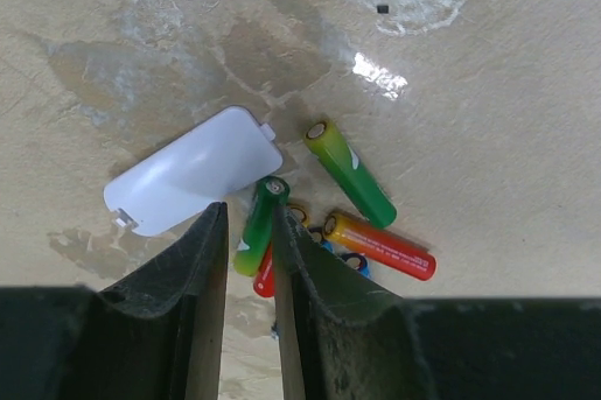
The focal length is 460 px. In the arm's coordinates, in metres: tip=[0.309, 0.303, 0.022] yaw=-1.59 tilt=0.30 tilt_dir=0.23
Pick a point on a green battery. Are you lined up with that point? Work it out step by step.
Green battery: at (258, 224)
Spot straight below the gripper: (251, 191)
Error right in the picture ≈ 0.003 m
Error up in the picture ≈ -0.010 m
Picture right, in the arm's axes = (cos(yaw), sin(yaw)) = (cos(-1.59), sin(-1.59)) = (-0.019, -1.000)
Picture up, in the arm's axes = (-sin(yaw), cos(yaw)) = (1.000, -0.019)
Move = error right · picture right + error up · picture up = 0.003 · (-0.019, -1.000) + (-0.010) · (1.000, -0.019) = (-0.010, -0.003) m
Target = tip + move = (0.309, 0.303) + (-0.010, -0.003) = (0.299, 0.300) m
Length of the move = √((-0.010)² + (-0.003)²) = 0.010 m
Lined up (within 0.02 m)? 0.010 < 0.02, so yes
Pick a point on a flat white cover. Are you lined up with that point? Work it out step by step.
Flat white cover: at (191, 169)
Spot straight below the gripper: (251, 191)
Error right in the picture ≈ -0.019 m
Error up in the picture ≈ 0.012 m
Picture right, in the arm's axes = (cos(yaw), sin(yaw)) = (cos(-1.59), sin(-1.59)) = (-0.019, -1.000)
Picture up, in the arm's axes = (-sin(yaw), cos(yaw)) = (1.000, -0.019)
Move = error right · picture right + error up · picture up = -0.019 · (-0.019, -1.000) + 0.012 · (1.000, -0.019) = (0.012, 0.019) m
Target = tip + move = (0.309, 0.303) + (0.012, 0.019) = (0.321, 0.322) m
Length of the move = √(0.012² + 0.019²) = 0.022 m
Lined up (within 0.02 m)? 0.022 ≥ 0.02, so no
